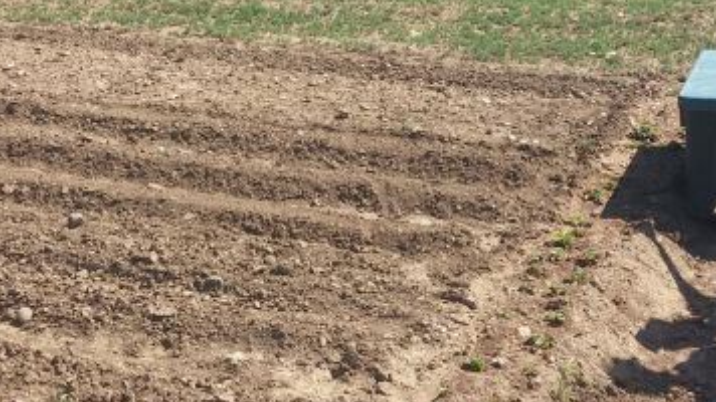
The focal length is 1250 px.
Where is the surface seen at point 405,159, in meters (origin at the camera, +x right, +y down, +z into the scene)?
(0.27, -0.24, 7.16)

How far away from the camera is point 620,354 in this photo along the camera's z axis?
5231mm

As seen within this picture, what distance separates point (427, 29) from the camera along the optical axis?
1051cm

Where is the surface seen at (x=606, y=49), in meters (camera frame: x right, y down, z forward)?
(1.98, -1.21, 9.95)

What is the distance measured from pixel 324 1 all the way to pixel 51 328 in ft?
22.7

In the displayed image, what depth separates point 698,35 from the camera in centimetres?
1040

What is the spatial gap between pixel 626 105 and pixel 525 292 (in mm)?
3197

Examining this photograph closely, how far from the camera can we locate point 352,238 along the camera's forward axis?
6130 millimetres

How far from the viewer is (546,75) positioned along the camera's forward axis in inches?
360

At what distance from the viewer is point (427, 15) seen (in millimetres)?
11084

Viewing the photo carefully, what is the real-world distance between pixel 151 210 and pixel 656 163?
9.72 feet

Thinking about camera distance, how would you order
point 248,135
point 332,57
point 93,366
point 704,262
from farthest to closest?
point 332,57 → point 248,135 → point 704,262 → point 93,366

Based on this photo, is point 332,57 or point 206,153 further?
point 332,57

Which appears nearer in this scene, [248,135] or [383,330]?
[383,330]

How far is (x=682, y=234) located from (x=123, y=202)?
9.46 ft

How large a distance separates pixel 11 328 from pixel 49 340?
0.71 feet

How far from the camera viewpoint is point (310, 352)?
16.5 ft

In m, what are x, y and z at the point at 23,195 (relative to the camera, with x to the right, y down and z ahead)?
(-1.76, -0.03, 6.56)

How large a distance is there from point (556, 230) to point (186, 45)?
14.5ft

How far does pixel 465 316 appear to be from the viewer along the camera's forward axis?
540 centimetres

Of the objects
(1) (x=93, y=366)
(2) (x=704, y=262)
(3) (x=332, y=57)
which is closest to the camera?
(1) (x=93, y=366)

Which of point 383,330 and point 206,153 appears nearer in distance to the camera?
point 383,330

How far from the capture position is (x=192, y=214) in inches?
250
